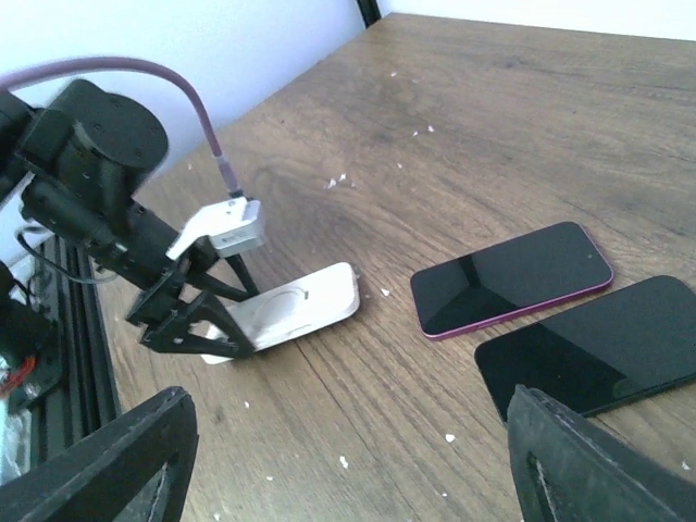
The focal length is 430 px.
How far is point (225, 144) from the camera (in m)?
0.723
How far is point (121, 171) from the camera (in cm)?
26.8
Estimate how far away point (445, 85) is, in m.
0.580
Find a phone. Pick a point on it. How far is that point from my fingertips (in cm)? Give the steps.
Where the fingertips would meet: at (353, 414), depth ~ 9.5 cm
Phone: at (547, 266), depth ~ 33.1 cm
Forward = object depth - fingertip depth = 33.1 - 9.5 = 23.6 cm
Right of the fingertips ~ 15.6 cm
Down from the fingertips ~ -3.0 cm
Straight-line distance = sqrt(forward**2 + right**2 + down**2) = sqrt(23.6**2 + 15.6**2 + (-3.0)**2) = 28.4 cm
